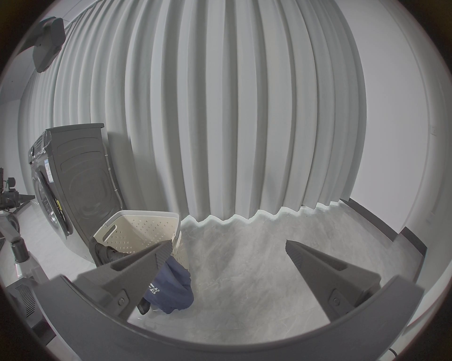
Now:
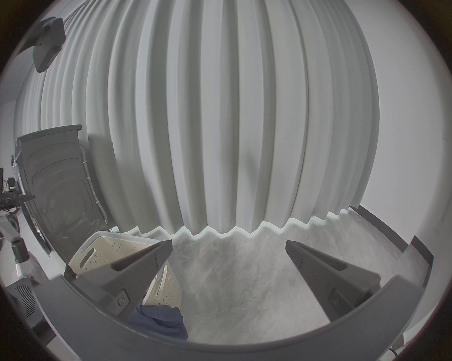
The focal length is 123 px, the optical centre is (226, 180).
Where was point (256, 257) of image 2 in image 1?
[252, 238]
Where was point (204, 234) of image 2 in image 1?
[208, 221]
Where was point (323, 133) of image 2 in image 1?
[308, 132]
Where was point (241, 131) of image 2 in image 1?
[239, 132]
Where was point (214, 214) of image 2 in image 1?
[216, 201]
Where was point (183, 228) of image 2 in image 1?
[188, 216]
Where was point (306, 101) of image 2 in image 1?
[292, 106]
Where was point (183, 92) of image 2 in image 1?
[192, 101]
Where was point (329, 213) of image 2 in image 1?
[318, 204]
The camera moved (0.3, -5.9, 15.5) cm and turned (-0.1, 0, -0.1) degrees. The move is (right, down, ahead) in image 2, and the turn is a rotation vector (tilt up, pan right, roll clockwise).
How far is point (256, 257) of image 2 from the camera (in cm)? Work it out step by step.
Match in image 1: (252, 238)
Lens distortion: too large to triangulate
Depth by eye ≈ 64.9 cm
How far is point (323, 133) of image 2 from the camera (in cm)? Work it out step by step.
Match in image 1: (308, 132)
Lens distortion: too large to triangulate
Depth by eye ≈ 61.0 cm
